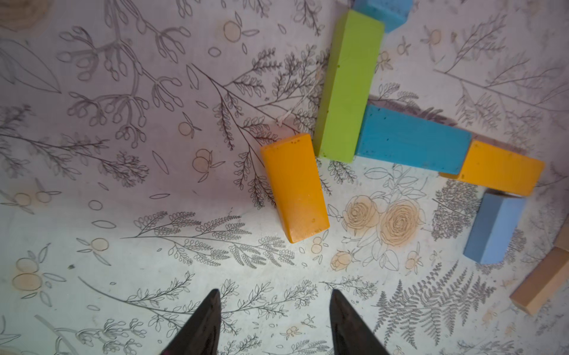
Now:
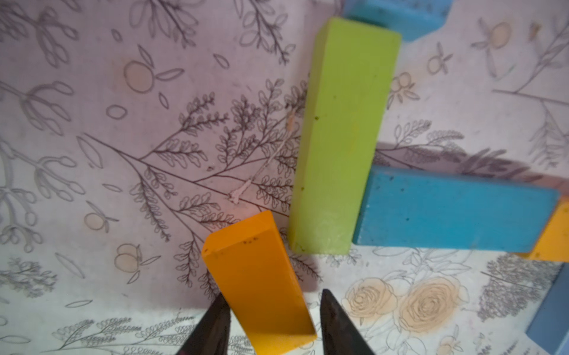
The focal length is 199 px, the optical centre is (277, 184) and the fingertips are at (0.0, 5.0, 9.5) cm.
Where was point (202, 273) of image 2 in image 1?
[251, 178]
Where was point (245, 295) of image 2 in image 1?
[290, 181]
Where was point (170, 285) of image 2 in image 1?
[227, 187]
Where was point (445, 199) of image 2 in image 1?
[408, 129]
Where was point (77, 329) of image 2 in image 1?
[153, 219]
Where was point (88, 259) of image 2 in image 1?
[174, 159]
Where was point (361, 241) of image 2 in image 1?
[360, 152]
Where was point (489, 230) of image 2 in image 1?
[435, 154]
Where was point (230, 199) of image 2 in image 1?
[276, 123]
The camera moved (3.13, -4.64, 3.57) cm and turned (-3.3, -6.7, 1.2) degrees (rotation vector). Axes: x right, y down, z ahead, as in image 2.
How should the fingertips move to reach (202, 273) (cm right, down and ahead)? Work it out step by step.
In image 1: (251, 178)
Lens distortion: small
With the camera's turn undone = (251, 178) rotated by (3.3, 6.7, -1.2) degrees = (274, 167)
Parallax in y = 167 - 273 = -106 px
Pixels from centre = 167 - 184 = -17 px
Depth = (focal length * move down - pixels from centre * move ahead) / parallax = (199 * (-4.64) - (-17) * 3.57) / (-106) = (-923.36 - (-60.69)) / (-106) = -862.67 / (-106) = 8.1 cm
Right of the camera ~ -3.0 cm
Down from the camera ~ 3.4 cm
Offset = (right, down, depth) - fingertips = (-3.0, 3.4, 8.1) - (0.0, 5.0, 9.5) = (-3.0, -1.6, -1.4) cm
Between the fingers? no
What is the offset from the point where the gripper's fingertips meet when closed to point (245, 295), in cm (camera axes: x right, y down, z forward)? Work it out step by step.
In image 1: (290, 181)
Lens distortion: small
With the camera's turn undone = (290, 181) rotated by (3.3, 6.7, -1.2) degrees = (314, 169)
Parallax in y = 169 - 295 = -126 px
Pixels from centre = 169 - 184 = -15 px
Depth = (focal length * move down - pixels from centre * move ahead) / parallax = (199 * (-4.64) - (-15) * 3.57) / (-126) = (-923.36 - (-53.55)) / (-126) = -869.81 / (-126) = 6.9 cm
Right of the camera ~ -1.1 cm
Down from the camera ~ 3.6 cm
Offset = (right, down, depth) - fingertips = (-1.1, 3.6, 6.9) - (0.0, 5.0, 9.5) = (-1.1, -1.4, -2.6) cm
Between the fingers? no
